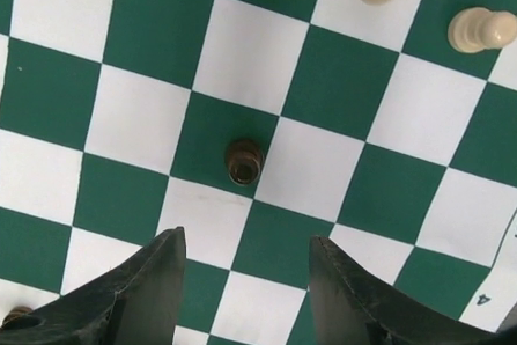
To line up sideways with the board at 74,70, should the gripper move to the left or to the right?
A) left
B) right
A
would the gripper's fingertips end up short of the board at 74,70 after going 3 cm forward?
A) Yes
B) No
A
